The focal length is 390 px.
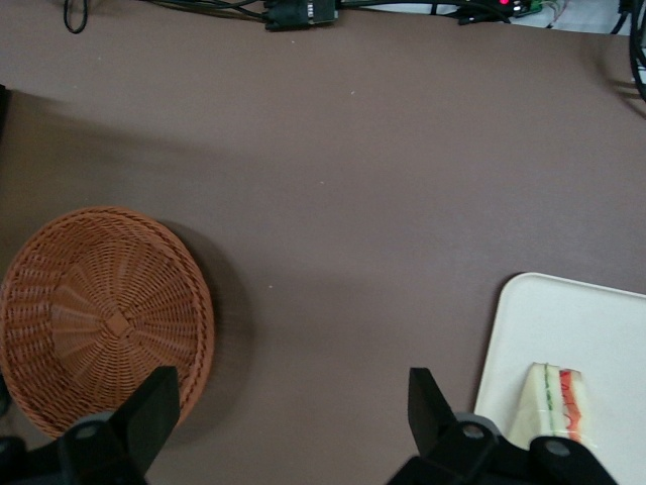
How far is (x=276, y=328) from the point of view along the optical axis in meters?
0.480

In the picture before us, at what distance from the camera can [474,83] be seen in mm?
446

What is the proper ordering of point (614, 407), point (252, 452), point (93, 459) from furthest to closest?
point (252, 452)
point (614, 407)
point (93, 459)

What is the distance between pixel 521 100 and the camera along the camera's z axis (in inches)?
17.21

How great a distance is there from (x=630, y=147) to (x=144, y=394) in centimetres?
50.7

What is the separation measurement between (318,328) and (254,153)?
0.231 metres

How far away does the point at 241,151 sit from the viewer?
1.617 ft

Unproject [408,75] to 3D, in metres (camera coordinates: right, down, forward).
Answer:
(0.097, -0.203, 0.459)

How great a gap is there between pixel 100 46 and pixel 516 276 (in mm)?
610

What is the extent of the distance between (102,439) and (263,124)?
0.437 meters

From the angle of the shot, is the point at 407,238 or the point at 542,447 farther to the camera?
the point at 407,238

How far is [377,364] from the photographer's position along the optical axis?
1.506ft

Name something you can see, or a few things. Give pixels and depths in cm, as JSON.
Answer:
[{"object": "tray", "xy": [596, 324], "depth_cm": 41.8}, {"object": "basket", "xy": [101, 313], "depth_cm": 50.4}, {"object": "sandwich", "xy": [556, 405], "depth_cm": 39.3}]

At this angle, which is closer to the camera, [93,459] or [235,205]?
[93,459]

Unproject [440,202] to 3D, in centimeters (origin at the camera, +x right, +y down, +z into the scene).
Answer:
(13.2, -5.2, 45.0)

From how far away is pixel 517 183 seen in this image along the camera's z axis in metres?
0.436

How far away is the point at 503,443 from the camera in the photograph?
10.6 cm

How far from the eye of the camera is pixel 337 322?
0.468 metres
